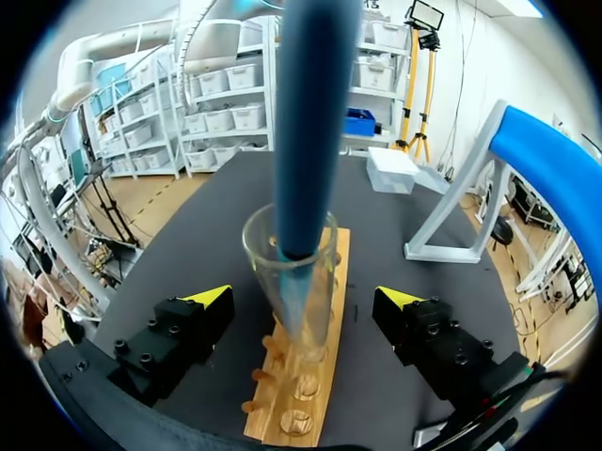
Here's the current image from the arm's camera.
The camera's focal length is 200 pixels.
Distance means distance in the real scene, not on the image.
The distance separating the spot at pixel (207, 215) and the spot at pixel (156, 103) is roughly 2.4 m.
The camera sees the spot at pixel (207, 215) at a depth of 0.4 m.
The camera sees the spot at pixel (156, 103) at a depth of 1.6 m.
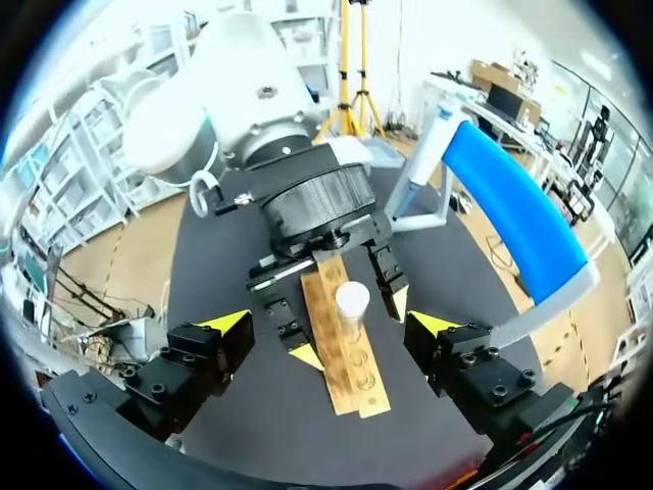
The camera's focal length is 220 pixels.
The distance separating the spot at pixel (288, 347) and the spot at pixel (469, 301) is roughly 0.3 m.
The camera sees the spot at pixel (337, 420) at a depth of 0.2 m.
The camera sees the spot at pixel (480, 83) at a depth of 1.8 m.
